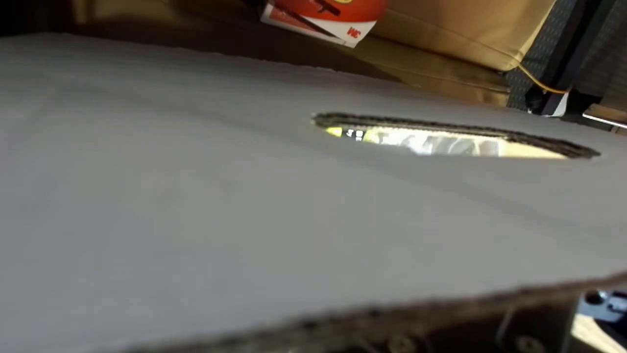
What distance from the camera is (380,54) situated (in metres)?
0.35

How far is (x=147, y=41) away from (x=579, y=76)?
135.9 centimetres

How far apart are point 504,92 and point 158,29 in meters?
0.39

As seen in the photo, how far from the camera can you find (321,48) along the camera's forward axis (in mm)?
312

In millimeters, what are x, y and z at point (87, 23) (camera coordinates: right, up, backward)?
(-150, 101, -236)

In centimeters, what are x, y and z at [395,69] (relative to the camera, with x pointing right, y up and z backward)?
(7.9, 10.7, -35.4)

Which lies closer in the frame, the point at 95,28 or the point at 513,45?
the point at 95,28

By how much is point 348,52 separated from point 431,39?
0.10m

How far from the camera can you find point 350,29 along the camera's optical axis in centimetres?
29.0

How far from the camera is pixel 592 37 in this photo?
3.564ft

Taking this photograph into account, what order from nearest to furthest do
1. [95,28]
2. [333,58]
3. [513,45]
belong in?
[95,28] → [333,58] → [513,45]

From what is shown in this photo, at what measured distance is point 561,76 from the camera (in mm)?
1117

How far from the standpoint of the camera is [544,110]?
116.2 cm

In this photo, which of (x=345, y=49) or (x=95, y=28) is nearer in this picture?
(x=95, y=28)

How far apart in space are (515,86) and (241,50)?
1108mm

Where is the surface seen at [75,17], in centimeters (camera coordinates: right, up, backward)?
(-15.5, 10.3, -23.3)

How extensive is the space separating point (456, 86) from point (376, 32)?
11.6 centimetres

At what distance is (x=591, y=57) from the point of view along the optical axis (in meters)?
1.17

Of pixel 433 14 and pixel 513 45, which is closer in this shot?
pixel 433 14

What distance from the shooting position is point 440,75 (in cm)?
38.4

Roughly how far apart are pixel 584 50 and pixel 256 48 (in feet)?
3.99

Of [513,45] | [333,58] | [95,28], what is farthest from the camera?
[513,45]

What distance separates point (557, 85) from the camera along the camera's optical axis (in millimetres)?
1128
